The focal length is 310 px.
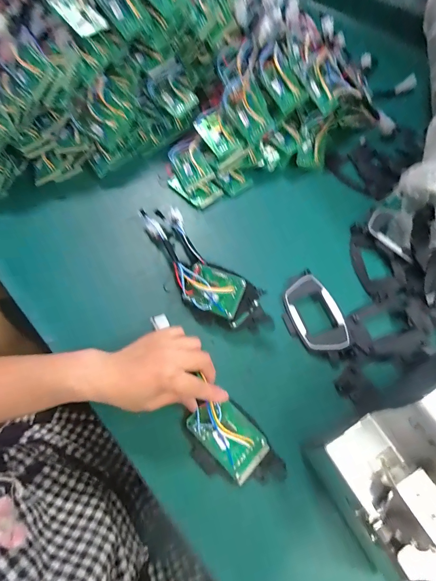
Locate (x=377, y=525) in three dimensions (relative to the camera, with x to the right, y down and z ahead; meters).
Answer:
(0.123, 0.181, 0.237)

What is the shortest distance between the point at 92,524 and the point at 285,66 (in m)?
0.649

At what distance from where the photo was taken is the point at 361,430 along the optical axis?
0.863 ft

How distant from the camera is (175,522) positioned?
28.8 centimetres

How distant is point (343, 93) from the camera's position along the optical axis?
512 mm

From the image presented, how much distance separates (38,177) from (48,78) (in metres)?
0.133

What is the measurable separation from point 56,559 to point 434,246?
0.507 metres

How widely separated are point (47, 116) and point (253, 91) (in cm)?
31.3

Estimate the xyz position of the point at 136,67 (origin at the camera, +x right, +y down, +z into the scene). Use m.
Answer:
(-0.127, -0.348, 0.479)

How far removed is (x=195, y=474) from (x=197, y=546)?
56mm

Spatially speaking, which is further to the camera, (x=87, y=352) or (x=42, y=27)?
(x=42, y=27)

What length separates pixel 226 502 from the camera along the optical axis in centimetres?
29.7

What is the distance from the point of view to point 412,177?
1.305 feet

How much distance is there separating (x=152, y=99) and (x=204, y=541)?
22.21 inches

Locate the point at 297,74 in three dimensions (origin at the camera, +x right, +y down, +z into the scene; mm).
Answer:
(121, -326, 465)

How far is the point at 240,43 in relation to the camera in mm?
461

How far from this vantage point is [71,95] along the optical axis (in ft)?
1.542

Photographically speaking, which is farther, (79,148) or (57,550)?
(79,148)

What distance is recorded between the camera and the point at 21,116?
0.457 m

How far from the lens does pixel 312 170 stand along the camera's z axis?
1.661ft

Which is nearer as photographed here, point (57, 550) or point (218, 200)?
point (57, 550)
